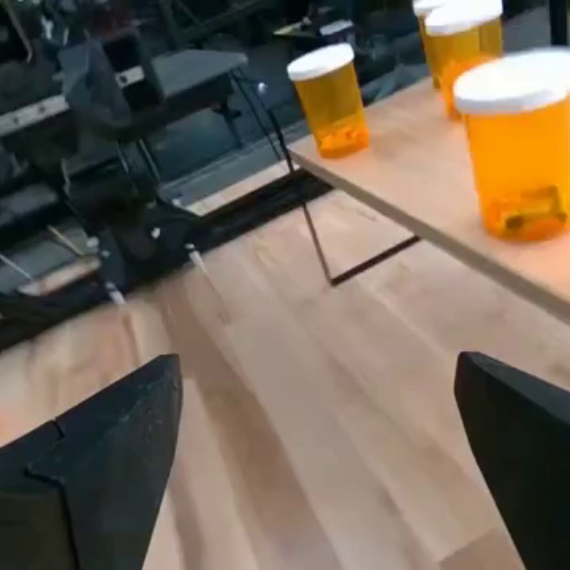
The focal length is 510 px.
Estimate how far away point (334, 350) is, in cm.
42.3
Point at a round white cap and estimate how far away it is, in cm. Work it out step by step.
Pixel: (328, 57)
Opposite edges: (289, 72), (352, 51)
Size in the image = sqrt((352 - 289)^2 + (72 - 51)^2) = 66 px
Physical size ≈ 4.5 cm
Depth = focal length * physical size / size in the image = 510 * 4.5 / 66 = 34.8 cm
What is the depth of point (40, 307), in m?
0.621
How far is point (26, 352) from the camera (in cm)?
60.0
